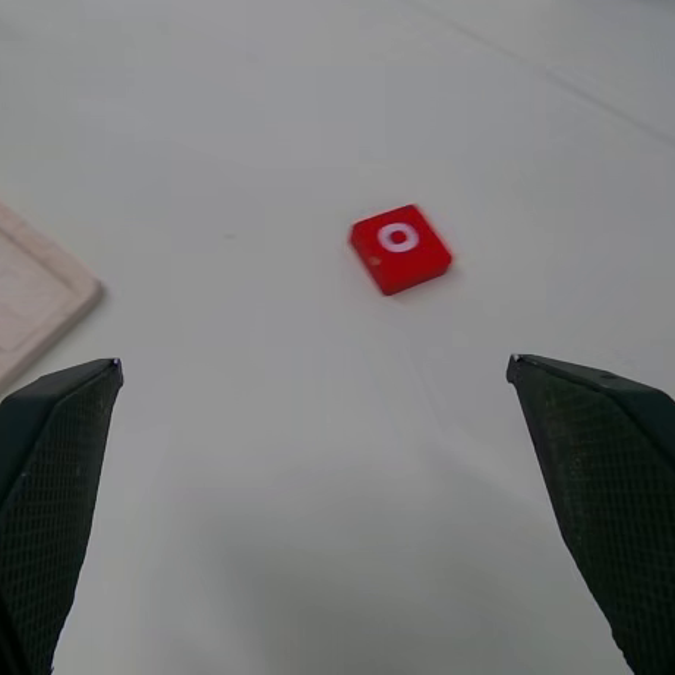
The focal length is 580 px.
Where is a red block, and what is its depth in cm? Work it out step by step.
Location: (397, 243)
Opposite edges: (379, 215), (422, 282)
Span in pixels = sqrt((422 - 379)^2 + (282 - 215)^2) = 80 px
Real span: about 3.2 cm
Depth = focal length * real span / span in pixels = 580 * 3.2 / 80 = 23.2 cm
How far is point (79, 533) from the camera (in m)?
0.080
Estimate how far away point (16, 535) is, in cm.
6.2
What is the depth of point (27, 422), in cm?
7.2
